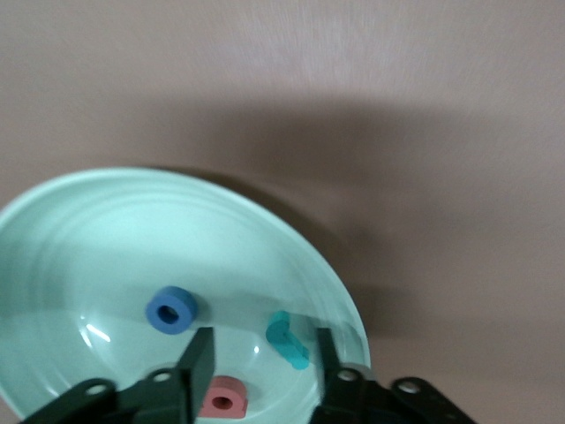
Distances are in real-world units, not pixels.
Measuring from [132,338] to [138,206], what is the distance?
8.0cm

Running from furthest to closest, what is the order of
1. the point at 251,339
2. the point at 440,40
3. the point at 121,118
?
the point at 251,339 → the point at 121,118 → the point at 440,40

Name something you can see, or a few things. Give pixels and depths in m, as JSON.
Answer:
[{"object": "green plate", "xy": [106, 230], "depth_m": 0.161}]

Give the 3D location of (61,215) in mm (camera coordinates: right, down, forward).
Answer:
(-101, 0, 153)

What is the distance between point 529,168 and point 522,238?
1.29 inches

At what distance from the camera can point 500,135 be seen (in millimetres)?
140

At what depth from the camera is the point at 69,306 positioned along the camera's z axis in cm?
18.0

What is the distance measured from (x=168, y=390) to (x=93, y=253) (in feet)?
0.303

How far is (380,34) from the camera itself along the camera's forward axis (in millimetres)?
131

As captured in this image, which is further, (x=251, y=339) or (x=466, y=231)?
(x=251, y=339)

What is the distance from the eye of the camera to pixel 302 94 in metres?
0.142

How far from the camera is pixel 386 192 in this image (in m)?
0.152

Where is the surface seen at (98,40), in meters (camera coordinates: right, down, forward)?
(-0.078, -0.073, 0.141)

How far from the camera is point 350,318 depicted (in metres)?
0.145

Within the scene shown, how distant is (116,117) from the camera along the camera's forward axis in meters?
0.152

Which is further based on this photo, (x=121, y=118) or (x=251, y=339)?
(x=251, y=339)

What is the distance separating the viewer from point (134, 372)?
19.3 centimetres

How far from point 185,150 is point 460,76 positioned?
118 millimetres
